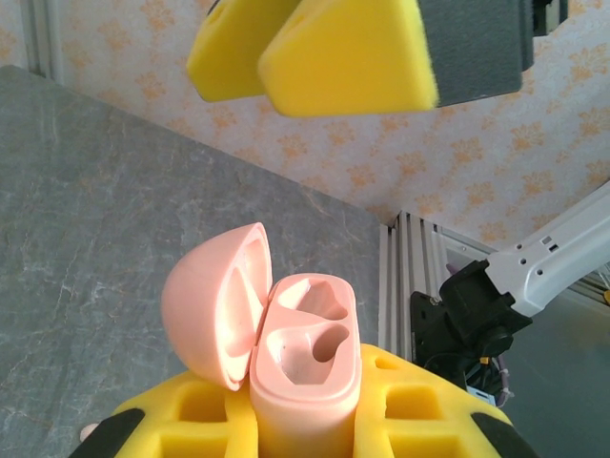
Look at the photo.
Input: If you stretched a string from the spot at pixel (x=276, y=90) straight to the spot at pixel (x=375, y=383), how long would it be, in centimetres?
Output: Around 6.9 cm.
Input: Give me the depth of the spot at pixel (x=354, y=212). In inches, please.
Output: Its depth is about 26.9 in.
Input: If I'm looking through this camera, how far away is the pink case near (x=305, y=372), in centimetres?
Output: I'd estimate 7.2 cm.
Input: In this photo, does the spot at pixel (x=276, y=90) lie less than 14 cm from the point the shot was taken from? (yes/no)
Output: Yes
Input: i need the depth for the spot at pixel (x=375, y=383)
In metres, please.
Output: Around 0.069 m.
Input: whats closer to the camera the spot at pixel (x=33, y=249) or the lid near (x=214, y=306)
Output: The lid near (x=214, y=306) is the nearer one.
